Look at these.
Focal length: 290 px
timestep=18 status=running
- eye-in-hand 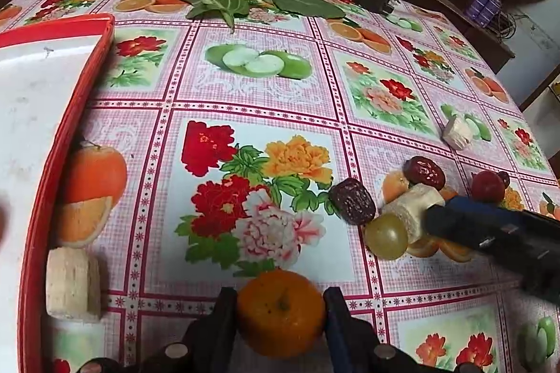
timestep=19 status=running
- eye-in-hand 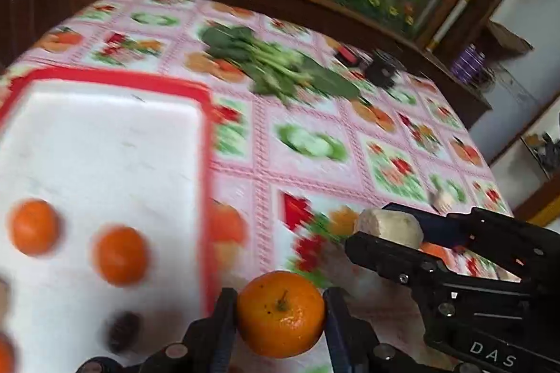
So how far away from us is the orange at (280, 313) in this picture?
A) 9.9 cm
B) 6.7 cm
A)
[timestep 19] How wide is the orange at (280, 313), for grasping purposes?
3.2 cm
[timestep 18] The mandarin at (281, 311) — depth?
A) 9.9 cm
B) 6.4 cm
A)
